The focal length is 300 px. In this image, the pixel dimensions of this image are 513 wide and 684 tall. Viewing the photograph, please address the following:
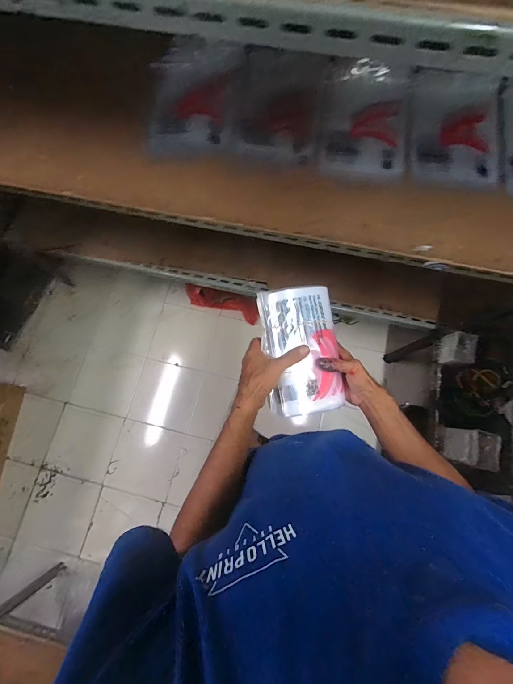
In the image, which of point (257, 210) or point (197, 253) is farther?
point (197, 253)

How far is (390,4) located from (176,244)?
85.6cm

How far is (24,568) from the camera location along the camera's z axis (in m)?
1.24

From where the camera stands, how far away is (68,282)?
1.49m

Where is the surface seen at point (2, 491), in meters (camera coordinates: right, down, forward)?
(-1.125, 0.663, 1.312)

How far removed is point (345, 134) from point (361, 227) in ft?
0.80

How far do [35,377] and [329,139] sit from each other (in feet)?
5.30

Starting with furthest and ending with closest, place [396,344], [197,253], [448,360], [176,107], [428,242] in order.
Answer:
[396,344]
[197,253]
[448,360]
[176,107]
[428,242]

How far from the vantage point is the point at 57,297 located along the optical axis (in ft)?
4.94

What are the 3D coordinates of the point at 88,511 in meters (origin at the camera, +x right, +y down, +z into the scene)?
(-0.741, 0.746, 1.310)

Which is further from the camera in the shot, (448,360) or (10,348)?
(10,348)

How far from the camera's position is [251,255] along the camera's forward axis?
1.06m

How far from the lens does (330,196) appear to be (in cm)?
68.5

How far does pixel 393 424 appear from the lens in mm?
472

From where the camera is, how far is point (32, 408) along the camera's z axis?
1406 mm

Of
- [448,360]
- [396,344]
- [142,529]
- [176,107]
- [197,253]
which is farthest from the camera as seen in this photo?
[396,344]

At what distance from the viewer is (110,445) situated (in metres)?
1.37

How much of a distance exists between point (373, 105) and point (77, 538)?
186.9cm

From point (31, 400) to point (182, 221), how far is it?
1254mm

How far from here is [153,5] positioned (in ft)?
1.10

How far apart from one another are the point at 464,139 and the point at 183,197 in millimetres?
690

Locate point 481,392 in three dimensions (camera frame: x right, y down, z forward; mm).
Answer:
(685, 153, 904)

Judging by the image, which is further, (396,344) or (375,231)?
(396,344)
